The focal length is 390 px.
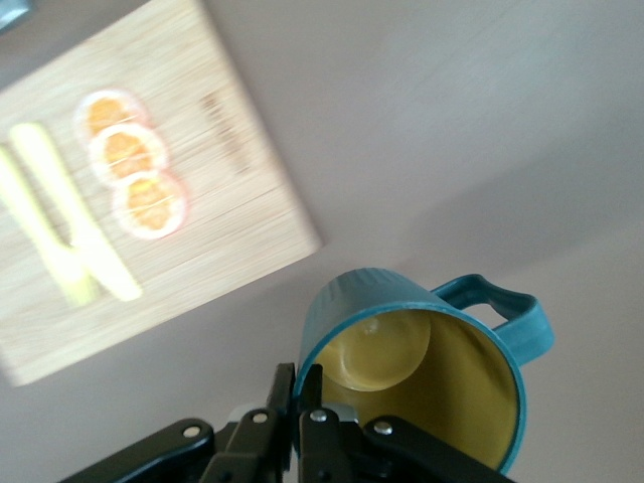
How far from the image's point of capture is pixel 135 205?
33.2 cm

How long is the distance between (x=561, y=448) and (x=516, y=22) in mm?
375

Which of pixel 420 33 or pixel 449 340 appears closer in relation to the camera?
pixel 449 340

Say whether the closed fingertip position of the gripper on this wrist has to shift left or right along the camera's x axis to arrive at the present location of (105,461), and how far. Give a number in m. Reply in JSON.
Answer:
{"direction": "left", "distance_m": 0.045}

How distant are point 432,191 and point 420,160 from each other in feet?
0.092

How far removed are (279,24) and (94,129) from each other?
176 millimetres

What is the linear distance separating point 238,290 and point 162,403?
0.144 metres

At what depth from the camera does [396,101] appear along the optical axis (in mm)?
316

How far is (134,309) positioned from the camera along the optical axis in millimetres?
355

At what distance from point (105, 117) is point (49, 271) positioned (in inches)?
5.91

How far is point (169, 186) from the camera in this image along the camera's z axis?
1.074 ft

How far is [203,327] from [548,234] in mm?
315

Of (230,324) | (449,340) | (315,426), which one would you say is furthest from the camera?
(230,324)

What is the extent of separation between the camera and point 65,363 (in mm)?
375

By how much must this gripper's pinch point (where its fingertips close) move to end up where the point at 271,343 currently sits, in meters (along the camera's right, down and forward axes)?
(-0.039, 0.034, 0.201)

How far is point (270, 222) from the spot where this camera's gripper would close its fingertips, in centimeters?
18.7

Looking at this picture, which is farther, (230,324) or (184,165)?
(230,324)

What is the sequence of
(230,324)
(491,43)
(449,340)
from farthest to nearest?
(230,324), (491,43), (449,340)

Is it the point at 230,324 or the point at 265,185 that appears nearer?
the point at 265,185

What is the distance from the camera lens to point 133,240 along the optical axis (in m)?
0.339

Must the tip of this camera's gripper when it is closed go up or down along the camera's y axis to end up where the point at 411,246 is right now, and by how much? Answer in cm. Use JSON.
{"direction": "up", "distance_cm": 5.7}

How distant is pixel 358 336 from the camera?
0.213 m

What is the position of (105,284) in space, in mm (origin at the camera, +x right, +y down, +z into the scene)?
(-198, 37, 350)

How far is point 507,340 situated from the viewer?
159 millimetres

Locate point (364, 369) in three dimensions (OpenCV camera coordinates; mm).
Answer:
(22, 70, 214)

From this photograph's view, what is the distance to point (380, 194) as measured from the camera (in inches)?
13.03

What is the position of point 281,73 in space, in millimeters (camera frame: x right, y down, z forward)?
(-36, -139, 319)
